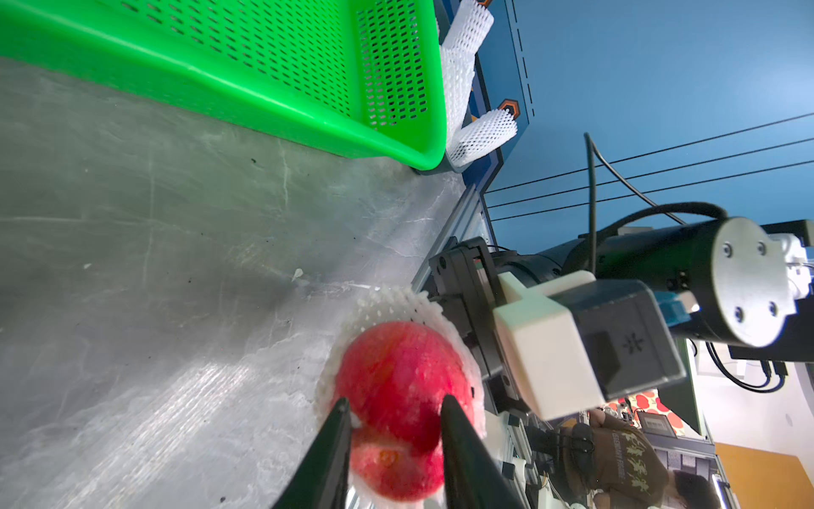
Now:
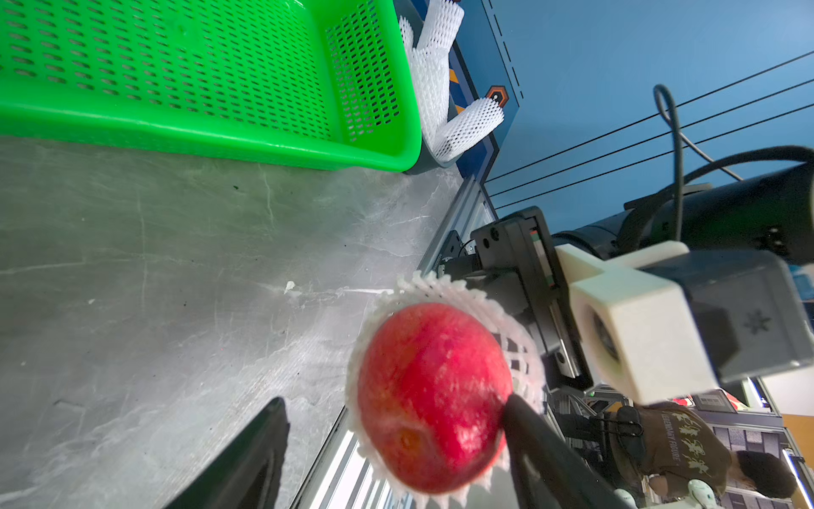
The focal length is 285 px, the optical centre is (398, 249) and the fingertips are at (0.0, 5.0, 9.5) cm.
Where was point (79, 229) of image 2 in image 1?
[81, 181]
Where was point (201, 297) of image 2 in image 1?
[207, 275]
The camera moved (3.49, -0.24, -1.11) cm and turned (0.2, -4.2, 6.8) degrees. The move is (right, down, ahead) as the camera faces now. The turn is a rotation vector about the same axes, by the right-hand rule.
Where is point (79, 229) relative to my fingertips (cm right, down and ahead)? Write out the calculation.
Match in image 1: (81, 181)
Lens distortion: small
With the camera's turn undone = (81, 181) rotated by (-0.2, 4.2, -6.8) degrees = (119, 221)
Disparity in x = 119 - 79 = 40 px
Pixels from centre = 119 - 398 = -279 px
Depth = (focal length · move right - pixels from centre · move ahead) / disparity = (285 · 3.49 - (-279) · (-1.11)) / 40 = (994.65 - 309.69) / 40 = 684.96 / 40 = 17.1 cm
Right of the camera = (x - centre x) · depth / focal length = (79 - 398) · 17.1 / 285 = -19.1 cm
Down from the camera = (y - centre y) · depth / focal length = (229 - 249) · 17.1 / 285 = -1.2 cm
Offset = (right, down, depth) - fingertips = (-19.1, -1.2, 17.1) - (0.0, 5.0, 9.5) = (-19.1, -6.2, 7.6) cm
Between the fingers? no
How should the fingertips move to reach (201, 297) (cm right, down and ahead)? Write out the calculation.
Match in image 1: (207, 275)
Lens distortion: small
With the camera's turn undone = (207, 275) rotated by (-0.2, 4.2, -6.8) degrees = (240, 295)
Disparity in x = 240 - 201 = 39 px
Pixels from centre = 240 - 398 = -158 px
Depth = (focal length · move right - pixels from centre · move ahead) / disparity = (285 · 3.49 - (-158) · (-1.11)) / 39 = (994.65 - 175.38) / 39 = 819.27 / 39 = 21.0 cm
Right of the camera ≈ -14.5 cm
Down from the camera ≈ 3.3 cm
Offset = (right, down, depth) - fingertips = (-14.5, 3.3, 21.0) - (0.0, 5.0, 9.5) = (-14.5, -1.7, 11.5) cm
Between the fingers? no
